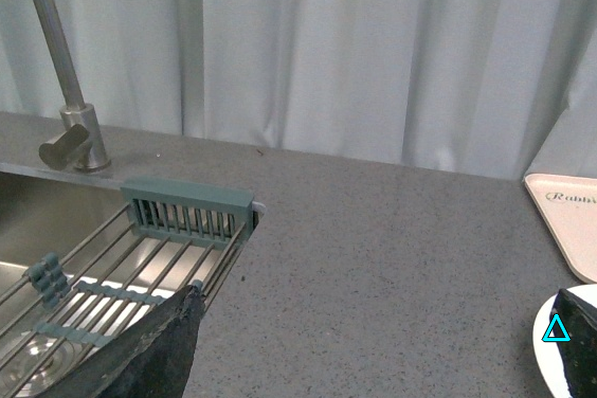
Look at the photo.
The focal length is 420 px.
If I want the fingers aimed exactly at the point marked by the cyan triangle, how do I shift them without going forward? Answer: Right by 4.1 cm / down by 0.1 cm.
